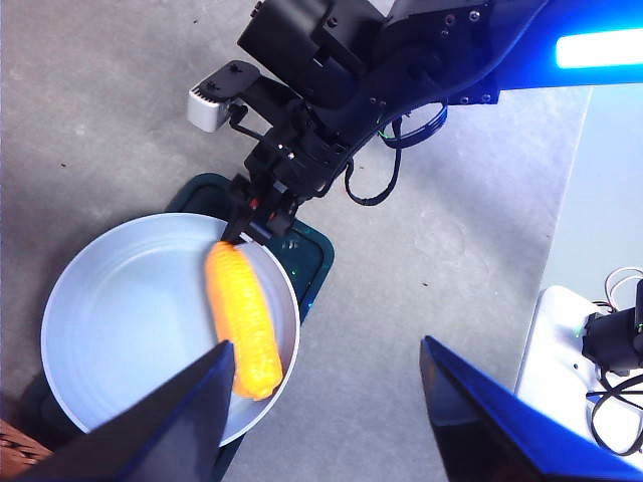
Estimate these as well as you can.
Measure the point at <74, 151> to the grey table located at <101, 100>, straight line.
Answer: Best guess: 6.4 centimeters.
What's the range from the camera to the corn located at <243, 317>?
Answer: The camera is 38.1 centimeters from the corn located at <243, 317>.
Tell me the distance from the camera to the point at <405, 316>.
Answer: 47.4 centimeters or so.
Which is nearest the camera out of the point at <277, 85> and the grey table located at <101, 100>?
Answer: The closer one is the point at <277, 85>.
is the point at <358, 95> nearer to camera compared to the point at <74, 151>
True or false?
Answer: true
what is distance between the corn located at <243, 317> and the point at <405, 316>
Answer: It's about 17.8 centimeters.
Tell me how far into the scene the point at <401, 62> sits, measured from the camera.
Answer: Roughly 24.7 centimeters.
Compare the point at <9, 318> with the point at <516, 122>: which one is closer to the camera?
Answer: I'd say the point at <9, 318>.
